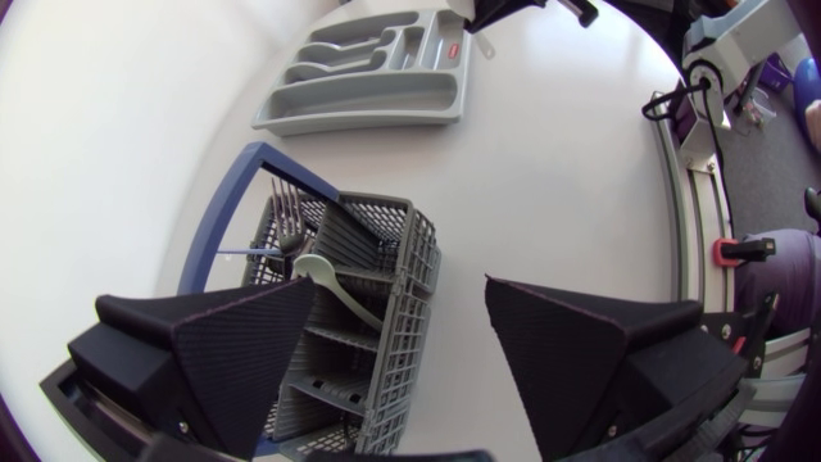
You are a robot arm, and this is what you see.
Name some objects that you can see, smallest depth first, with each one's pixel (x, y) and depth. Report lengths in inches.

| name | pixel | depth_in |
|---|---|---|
| gray dishwasher cutlery basket | [347, 384] | 8.2 |
| metal fork | [286, 202] | 8.4 |
| gray dishwasher cutlery basket | [409, 67] | 17.2 |

